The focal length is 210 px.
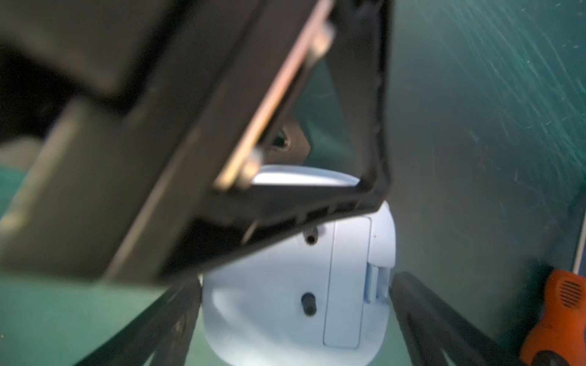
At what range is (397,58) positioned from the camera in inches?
5.37

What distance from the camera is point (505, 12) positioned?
0.138 metres

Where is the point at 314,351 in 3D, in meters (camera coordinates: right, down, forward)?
(0.010, 0.077, 0.094)

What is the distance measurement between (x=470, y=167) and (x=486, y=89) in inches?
1.98

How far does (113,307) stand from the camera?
0.434 feet

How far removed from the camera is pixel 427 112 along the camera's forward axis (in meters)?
0.137

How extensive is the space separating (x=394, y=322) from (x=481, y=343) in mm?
91

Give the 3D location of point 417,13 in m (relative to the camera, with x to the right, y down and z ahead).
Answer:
(0.083, -0.098, 0.137)

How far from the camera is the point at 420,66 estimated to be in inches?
5.39

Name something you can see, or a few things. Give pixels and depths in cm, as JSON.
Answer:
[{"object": "alarm", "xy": [285, 301], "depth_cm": 9.5}, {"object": "rectangular compartment cover", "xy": [347, 285], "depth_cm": 9.5}]

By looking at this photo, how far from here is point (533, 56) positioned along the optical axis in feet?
0.457

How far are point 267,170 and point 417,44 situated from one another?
12.9 centimetres

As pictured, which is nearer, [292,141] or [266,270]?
[266,270]

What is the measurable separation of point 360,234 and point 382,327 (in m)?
0.042

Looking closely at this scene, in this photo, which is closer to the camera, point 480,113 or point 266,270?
point 266,270

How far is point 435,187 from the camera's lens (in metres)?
0.138

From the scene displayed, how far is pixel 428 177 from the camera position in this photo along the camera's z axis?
13.8cm
